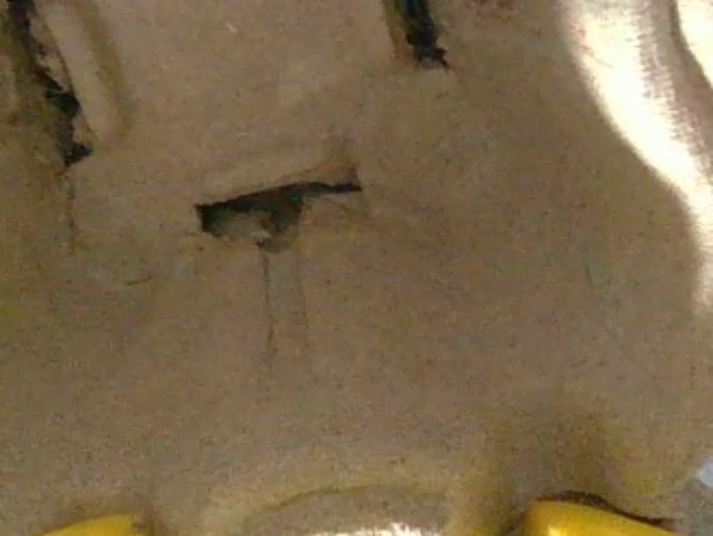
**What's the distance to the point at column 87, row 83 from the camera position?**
98 millimeters

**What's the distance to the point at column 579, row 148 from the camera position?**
89 millimeters

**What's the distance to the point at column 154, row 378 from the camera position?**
94 millimeters

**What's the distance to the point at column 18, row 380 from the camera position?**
90 millimeters

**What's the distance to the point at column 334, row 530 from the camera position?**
83 millimeters

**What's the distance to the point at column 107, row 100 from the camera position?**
100 millimeters

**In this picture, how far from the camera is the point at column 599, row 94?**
78 millimeters

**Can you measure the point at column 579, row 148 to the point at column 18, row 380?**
64 millimeters

